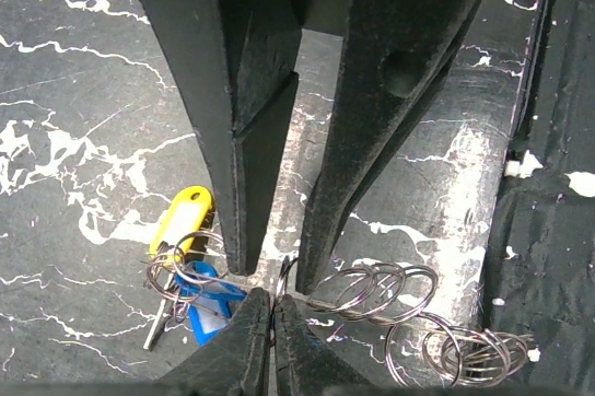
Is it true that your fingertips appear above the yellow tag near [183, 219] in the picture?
No.
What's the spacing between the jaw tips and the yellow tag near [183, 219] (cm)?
Estimated at 11.3 centimeters.
